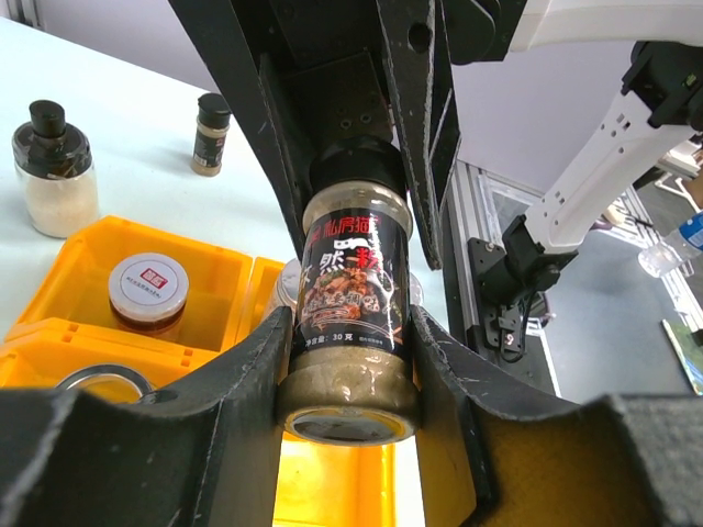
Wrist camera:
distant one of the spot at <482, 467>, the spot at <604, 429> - The spot at <482, 467>
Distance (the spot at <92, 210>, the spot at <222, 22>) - 37.8 centimetres
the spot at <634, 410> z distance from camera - 3.4 centimetres
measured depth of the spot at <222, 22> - 15.2 centimetres
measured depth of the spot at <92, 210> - 45.0 centimetres
